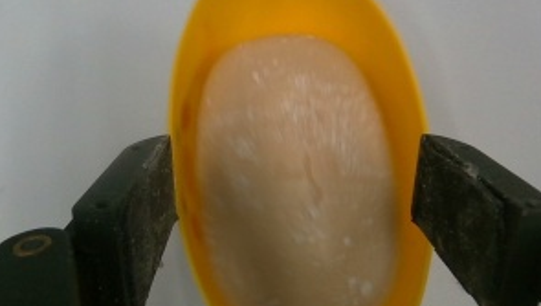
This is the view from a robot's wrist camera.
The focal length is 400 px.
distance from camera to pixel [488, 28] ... 17.4 centimetres.
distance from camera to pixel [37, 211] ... 16.1 centimetres.
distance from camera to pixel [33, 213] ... 16.1 centimetres.
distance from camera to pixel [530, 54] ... 17.2 centimetres.
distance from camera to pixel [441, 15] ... 17.5 centimetres.
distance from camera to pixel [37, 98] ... 16.9 centimetres.
